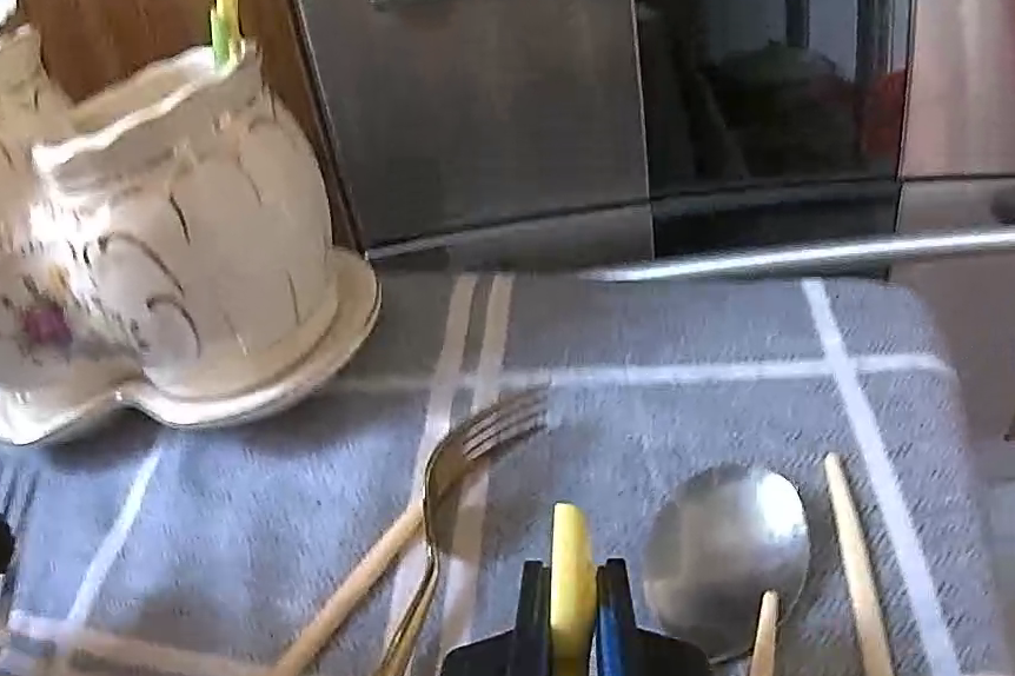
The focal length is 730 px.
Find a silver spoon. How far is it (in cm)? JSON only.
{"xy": [729, 558], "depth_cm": 16.6}
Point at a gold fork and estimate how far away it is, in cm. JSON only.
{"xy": [459, 463], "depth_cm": 21.6}
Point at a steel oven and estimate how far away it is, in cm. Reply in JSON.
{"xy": [754, 52], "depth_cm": 41.6}
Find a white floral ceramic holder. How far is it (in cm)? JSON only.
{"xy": [127, 250], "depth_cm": 17.2}
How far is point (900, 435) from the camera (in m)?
0.201
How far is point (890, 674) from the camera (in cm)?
14.8
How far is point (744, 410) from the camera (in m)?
0.218
